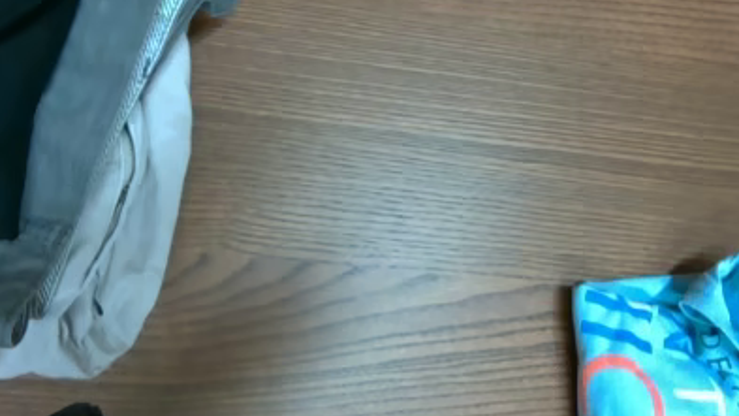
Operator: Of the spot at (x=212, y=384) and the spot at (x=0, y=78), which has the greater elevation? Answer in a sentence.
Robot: It's the spot at (x=0, y=78).
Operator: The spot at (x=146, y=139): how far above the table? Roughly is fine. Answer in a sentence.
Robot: Its height is 41 millimetres.
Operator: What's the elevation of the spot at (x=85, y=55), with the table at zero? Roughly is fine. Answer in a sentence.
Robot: It's 95 millimetres up.
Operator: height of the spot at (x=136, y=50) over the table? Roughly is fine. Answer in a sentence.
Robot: Its height is 97 millimetres.
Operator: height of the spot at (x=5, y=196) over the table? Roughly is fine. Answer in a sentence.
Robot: Its height is 110 millimetres.
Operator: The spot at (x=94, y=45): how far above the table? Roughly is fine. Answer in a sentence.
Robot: It's 97 millimetres up.
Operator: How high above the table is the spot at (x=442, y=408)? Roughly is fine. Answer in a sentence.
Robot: Its height is 0 millimetres.
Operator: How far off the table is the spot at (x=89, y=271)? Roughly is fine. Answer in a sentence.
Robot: It's 44 millimetres up.
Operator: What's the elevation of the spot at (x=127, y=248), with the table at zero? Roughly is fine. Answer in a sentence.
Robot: Its height is 31 millimetres.
